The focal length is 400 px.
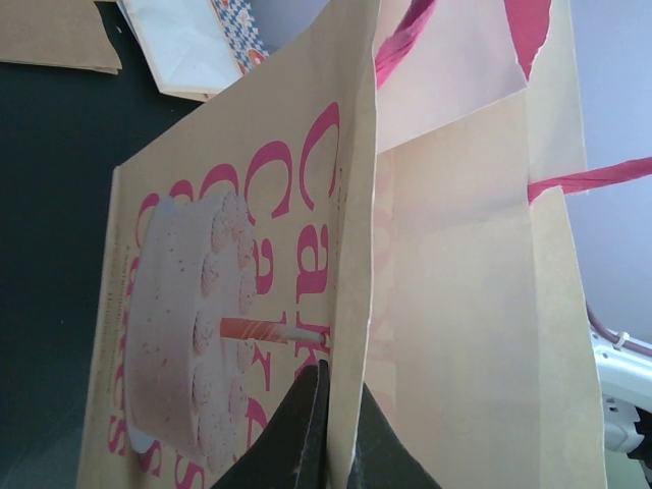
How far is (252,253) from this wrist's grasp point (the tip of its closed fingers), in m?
0.057

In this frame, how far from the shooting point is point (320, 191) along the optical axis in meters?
0.114

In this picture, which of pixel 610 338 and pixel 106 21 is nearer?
pixel 610 338

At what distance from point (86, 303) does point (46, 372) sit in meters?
0.062

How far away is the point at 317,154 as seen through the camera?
116 mm

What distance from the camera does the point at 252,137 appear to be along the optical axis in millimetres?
144

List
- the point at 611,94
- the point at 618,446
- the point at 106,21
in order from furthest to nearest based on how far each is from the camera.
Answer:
the point at 611,94, the point at 106,21, the point at 618,446

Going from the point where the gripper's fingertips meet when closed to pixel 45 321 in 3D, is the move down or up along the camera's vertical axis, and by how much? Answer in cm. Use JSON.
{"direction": "down", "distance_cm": 2.4}

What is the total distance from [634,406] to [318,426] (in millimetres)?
474

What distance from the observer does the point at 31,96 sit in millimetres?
363

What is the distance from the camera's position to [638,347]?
15.11 inches

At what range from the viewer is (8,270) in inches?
11.70

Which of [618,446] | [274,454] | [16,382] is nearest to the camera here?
[274,454]

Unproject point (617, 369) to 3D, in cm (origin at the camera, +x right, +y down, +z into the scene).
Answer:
(26.4, 11.2, 36.0)

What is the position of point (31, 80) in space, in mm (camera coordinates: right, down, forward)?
(-277, -155, 368)

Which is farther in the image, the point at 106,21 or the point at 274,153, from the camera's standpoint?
the point at 106,21

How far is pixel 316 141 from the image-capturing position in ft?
0.383

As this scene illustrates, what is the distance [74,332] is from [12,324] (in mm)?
42

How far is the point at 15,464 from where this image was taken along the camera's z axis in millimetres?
260

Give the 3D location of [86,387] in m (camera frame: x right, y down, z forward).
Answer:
(-0.189, 0.110, 0.309)

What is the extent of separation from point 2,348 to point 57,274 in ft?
0.224

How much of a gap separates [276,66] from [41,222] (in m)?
0.295

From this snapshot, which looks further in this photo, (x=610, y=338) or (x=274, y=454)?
(x=610, y=338)

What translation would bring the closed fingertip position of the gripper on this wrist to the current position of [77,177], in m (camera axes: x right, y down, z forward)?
(-0.234, -0.098, 0.275)

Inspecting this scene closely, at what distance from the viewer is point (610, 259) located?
65.2 cm

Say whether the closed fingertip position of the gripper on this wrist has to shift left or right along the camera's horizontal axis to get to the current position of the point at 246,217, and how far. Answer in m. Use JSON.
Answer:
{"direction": "left", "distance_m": 0.029}
